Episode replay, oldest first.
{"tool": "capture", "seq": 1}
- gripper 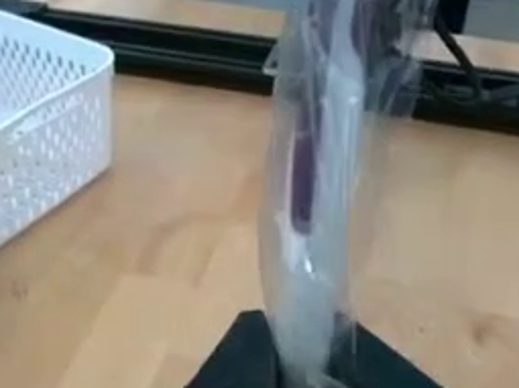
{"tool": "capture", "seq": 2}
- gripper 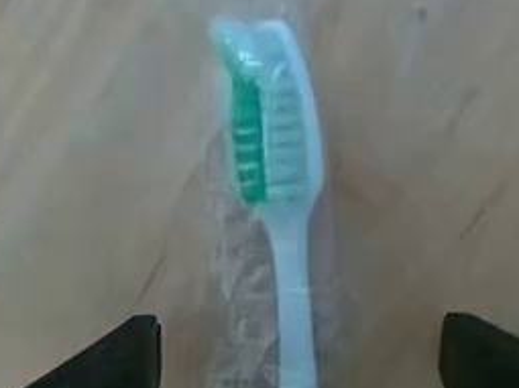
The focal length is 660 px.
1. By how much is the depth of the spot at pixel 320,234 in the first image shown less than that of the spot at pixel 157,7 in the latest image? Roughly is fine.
0.02 metres
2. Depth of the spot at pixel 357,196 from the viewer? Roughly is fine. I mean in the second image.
0.11 metres
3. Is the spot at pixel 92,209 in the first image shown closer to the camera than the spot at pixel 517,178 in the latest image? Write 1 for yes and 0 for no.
0
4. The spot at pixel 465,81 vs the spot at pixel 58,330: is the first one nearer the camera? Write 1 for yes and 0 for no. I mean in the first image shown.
0
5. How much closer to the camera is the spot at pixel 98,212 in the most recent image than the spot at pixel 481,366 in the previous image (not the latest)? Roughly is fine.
0.23 metres
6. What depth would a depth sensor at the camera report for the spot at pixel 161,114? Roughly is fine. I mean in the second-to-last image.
0.54 metres
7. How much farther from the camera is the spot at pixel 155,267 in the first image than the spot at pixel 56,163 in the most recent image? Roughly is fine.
0.28 metres
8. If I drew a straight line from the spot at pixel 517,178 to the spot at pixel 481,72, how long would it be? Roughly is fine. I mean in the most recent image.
0.02 metres
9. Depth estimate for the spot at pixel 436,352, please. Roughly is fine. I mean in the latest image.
0.11 metres
